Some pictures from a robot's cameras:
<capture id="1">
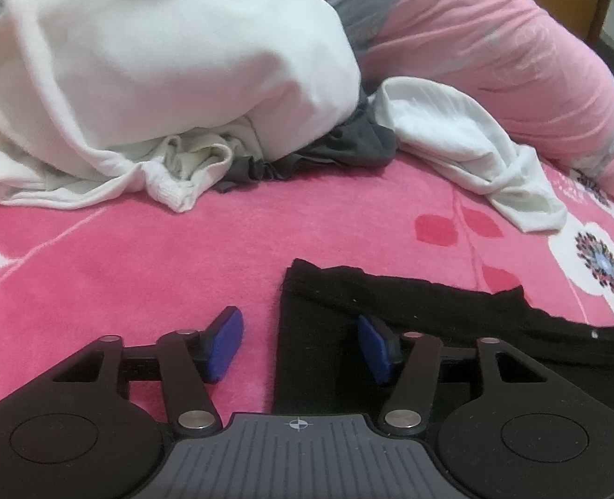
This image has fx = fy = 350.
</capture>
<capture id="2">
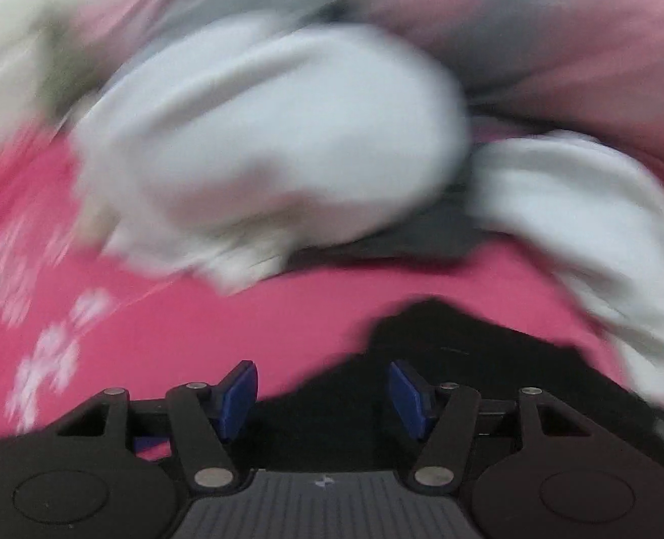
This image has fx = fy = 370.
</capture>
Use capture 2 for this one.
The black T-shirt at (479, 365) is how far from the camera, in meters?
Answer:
0.198
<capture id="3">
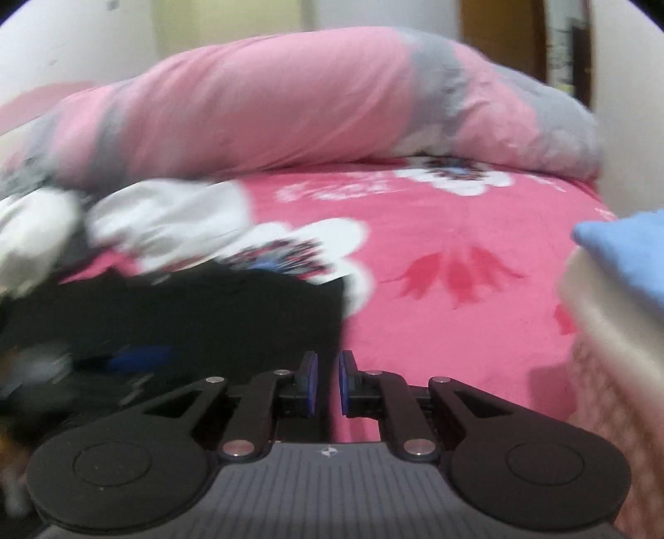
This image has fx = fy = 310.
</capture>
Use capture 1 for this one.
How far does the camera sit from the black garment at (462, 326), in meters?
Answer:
0.177
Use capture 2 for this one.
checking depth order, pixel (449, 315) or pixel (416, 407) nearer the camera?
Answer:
pixel (416, 407)
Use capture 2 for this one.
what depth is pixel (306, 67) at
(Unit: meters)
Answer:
0.229
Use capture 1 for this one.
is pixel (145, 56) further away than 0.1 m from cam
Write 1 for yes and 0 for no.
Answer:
1
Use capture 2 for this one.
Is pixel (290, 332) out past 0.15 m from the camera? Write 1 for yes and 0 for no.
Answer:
1
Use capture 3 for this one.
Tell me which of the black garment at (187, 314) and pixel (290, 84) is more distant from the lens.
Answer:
pixel (290, 84)
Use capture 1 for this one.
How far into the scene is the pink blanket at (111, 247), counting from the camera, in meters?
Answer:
0.166
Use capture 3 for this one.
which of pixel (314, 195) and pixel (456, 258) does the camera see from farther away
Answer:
pixel (314, 195)
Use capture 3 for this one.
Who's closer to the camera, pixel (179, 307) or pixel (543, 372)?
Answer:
pixel (543, 372)
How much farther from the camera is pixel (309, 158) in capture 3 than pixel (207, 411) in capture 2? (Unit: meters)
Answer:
0.449
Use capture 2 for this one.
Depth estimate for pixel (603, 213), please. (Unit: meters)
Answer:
0.227
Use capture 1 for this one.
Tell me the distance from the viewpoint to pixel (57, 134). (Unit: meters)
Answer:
0.158
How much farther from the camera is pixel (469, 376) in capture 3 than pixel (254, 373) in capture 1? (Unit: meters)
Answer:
0.078
